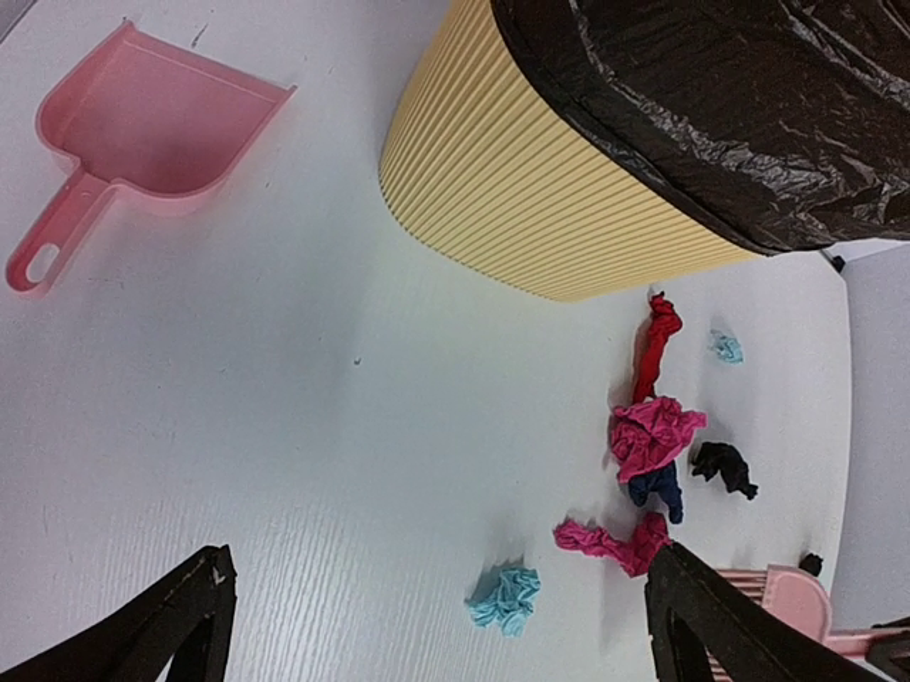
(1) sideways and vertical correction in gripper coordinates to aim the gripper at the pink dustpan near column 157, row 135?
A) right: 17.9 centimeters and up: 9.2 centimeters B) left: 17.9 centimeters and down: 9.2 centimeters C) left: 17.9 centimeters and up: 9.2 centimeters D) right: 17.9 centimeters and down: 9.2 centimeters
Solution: C) left: 17.9 centimeters and up: 9.2 centimeters
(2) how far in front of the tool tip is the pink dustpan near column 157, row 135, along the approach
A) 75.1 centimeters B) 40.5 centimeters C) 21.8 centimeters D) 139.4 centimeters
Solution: C) 21.8 centimeters
